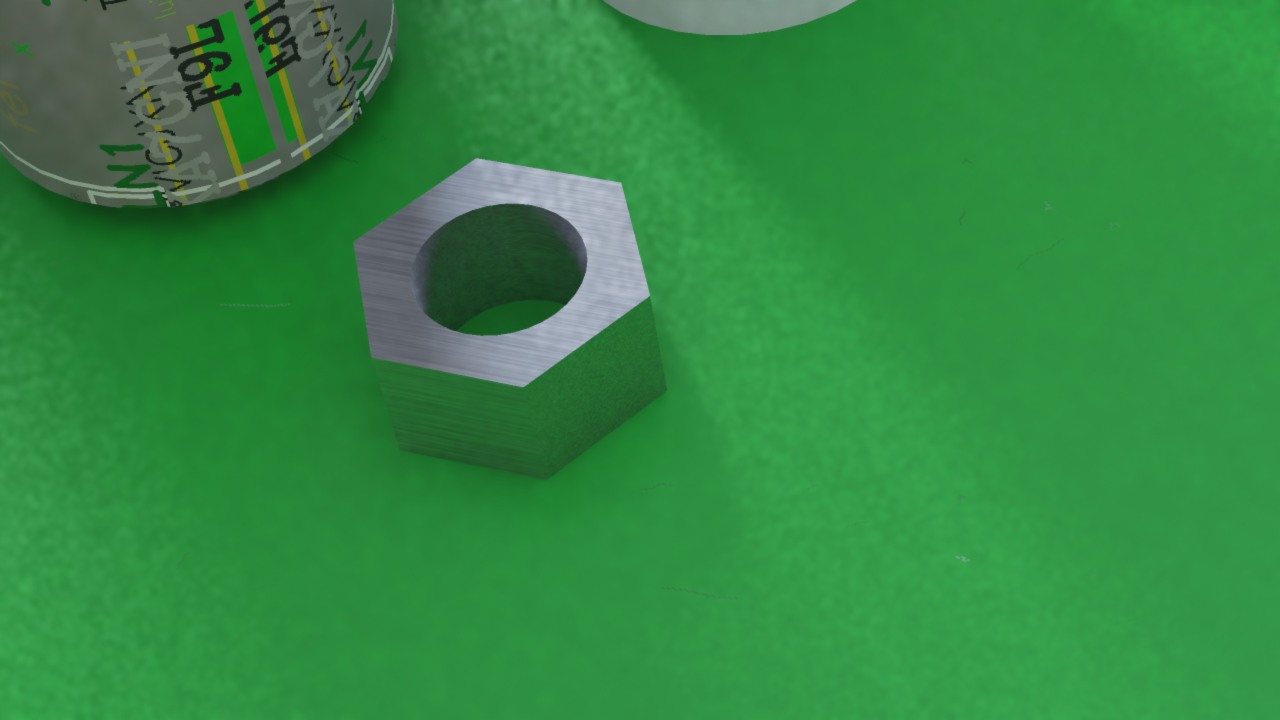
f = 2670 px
Which has the larger depth value, the spot at pixel (1106, 636) or the spot at pixel (321, 24)?
The spot at pixel (321, 24)

How much distance lies between the spot at pixel (705, 475) and the nut at (485, 266), point to point in centimeters?
Approx. 4.7 cm

What distance is the nut at (485, 266) from the camera at in centimeters?
Approx. 38.4 cm

Estimate the camera's range to the spot at pixel (485, 302). Answer in centimeters.
Approx. 38.9 cm

Could you estimate how far the spot at pixel (1156, 514) is from the camera in centimeters?
Approx. 35.2 cm

